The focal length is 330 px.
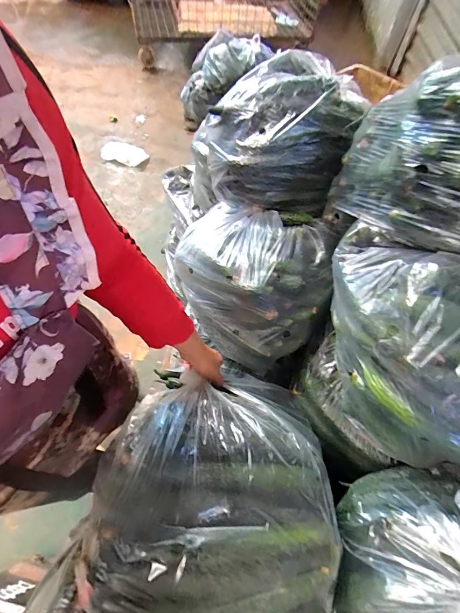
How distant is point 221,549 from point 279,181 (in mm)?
674

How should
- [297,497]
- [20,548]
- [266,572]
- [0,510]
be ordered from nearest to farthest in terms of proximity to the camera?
1. [266,572]
2. [297,497]
3. [0,510]
4. [20,548]

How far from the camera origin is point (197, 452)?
467 mm

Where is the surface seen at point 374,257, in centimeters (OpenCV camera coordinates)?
(25.4, -8.6, 57.2)

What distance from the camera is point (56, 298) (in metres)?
0.252

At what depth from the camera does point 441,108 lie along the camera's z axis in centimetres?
44.8

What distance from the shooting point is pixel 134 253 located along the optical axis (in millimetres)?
438

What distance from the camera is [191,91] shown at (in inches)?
83.01

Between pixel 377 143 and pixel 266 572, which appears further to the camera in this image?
pixel 377 143

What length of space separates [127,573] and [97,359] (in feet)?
1.012

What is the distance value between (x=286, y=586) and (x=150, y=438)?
0.255 meters

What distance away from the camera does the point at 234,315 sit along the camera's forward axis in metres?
0.688

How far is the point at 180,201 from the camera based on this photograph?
1212 mm

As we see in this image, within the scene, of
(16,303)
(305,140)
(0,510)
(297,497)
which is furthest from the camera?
(305,140)

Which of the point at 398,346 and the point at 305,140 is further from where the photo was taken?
the point at 305,140

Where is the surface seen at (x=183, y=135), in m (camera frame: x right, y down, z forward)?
(-0.306, -1.136, 2.161)

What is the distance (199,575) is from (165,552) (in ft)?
0.154

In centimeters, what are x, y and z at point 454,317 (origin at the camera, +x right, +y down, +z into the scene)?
(31.7, 1.5, 45.8)

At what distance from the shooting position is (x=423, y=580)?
0.419 m

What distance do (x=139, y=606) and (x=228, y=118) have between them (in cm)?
82.7

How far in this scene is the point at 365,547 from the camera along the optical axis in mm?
474

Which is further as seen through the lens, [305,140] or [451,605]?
[305,140]

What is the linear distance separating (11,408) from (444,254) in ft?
1.962
